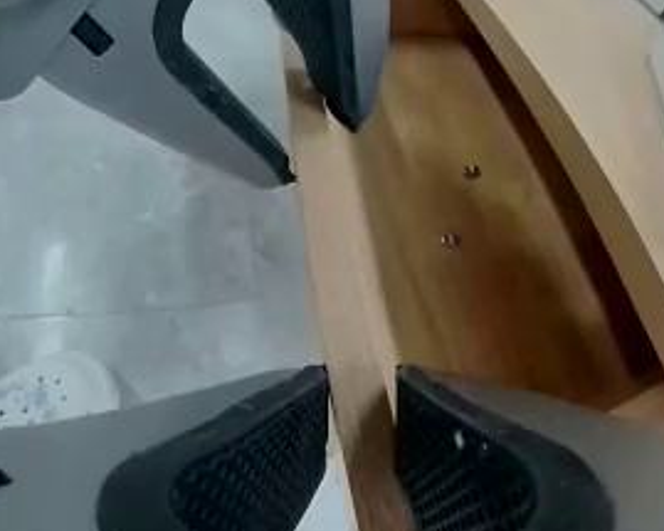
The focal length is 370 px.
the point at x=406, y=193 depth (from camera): 21.2 centimetres
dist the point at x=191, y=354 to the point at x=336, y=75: 45.5 centimetres
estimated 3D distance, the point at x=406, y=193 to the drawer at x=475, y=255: 5.3 centimetres
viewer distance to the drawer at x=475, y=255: 19.8 centimetres
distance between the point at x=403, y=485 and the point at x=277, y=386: 4.9 centimetres
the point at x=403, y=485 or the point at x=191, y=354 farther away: the point at x=191, y=354
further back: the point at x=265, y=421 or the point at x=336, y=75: the point at x=336, y=75
